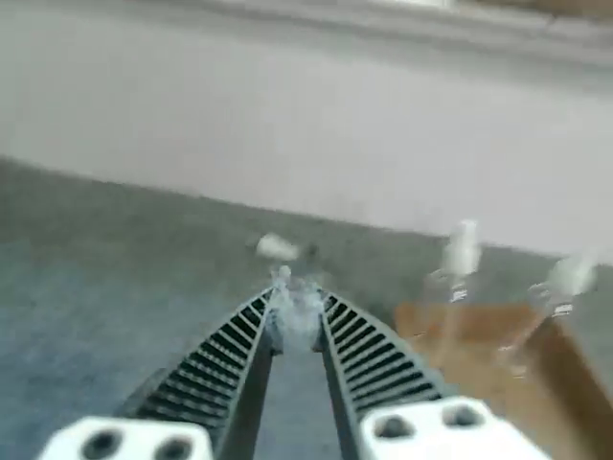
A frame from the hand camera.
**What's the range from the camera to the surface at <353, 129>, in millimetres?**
About 484 mm.

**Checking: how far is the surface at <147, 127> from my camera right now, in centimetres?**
I'd say 51.7 cm.

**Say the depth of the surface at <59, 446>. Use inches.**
Roughly 2.8 in from the viewpoint.

